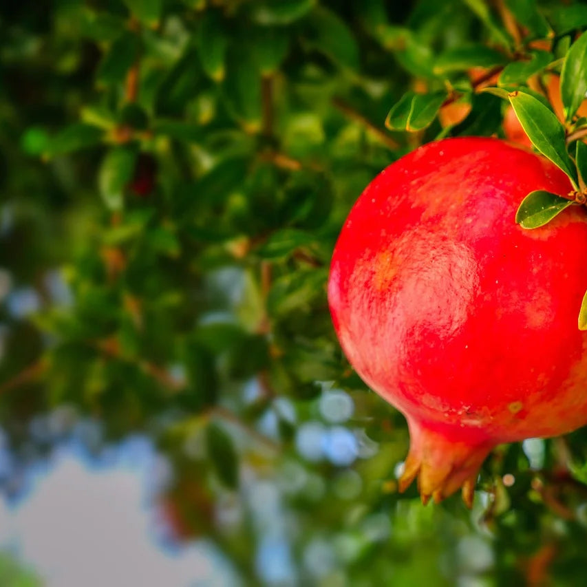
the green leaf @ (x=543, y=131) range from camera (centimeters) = 31.3
